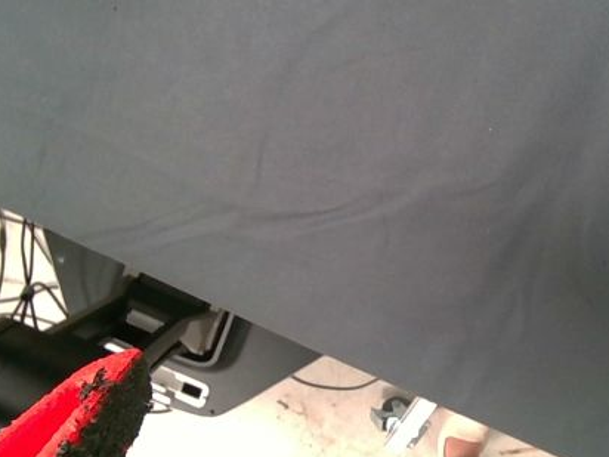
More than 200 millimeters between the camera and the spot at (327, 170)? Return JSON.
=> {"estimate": true}
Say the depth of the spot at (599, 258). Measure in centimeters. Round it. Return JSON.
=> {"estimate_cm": 30}
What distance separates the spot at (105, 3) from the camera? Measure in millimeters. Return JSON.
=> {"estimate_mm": 316}
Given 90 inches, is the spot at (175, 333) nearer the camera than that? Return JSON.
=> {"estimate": true}
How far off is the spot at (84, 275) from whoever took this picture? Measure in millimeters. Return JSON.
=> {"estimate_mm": 1131}
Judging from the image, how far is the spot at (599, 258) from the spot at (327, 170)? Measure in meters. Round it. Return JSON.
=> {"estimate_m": 0.16}
